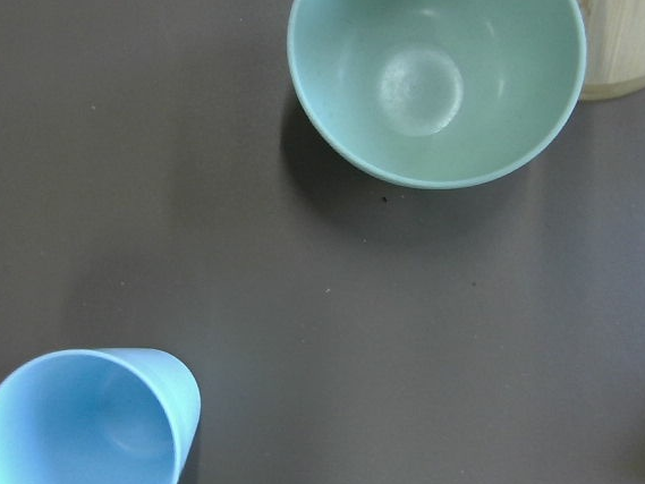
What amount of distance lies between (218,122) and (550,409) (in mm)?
235

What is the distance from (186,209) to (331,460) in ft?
0.505

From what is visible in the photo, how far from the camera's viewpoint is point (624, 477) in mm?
274

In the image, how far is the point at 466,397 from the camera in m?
0.277

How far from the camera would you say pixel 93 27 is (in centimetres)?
29.5

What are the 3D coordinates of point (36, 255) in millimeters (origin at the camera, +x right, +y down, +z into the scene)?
(-155, 7, 282)

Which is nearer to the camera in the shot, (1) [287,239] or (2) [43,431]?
(2) [43,431]

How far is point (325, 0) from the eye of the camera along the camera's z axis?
0.823 ft

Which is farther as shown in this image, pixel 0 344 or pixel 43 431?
pixel 0 344

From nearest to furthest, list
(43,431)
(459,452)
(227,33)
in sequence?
(43,431) → (459,452) → (227,33)

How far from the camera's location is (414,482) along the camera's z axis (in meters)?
0.273

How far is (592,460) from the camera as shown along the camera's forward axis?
27.5cm

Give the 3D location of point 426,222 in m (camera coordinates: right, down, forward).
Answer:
(0.057, -0.011, 0.286)

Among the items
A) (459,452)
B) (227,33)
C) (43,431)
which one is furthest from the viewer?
(227,33)

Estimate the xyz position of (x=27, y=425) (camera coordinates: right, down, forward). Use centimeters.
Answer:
(-12.4, 7.7, 21.9)

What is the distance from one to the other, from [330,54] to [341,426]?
0.633 feet

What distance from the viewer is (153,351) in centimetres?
26.5

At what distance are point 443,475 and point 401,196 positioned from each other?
14.7 centimetres

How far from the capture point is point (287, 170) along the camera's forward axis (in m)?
0.288

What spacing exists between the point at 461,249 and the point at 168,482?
18.2 cm

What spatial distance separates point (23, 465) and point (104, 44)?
0.219 m

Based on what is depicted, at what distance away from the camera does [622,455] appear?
27.5 centimetres

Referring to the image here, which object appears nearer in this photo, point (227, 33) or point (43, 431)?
point (43, 431)
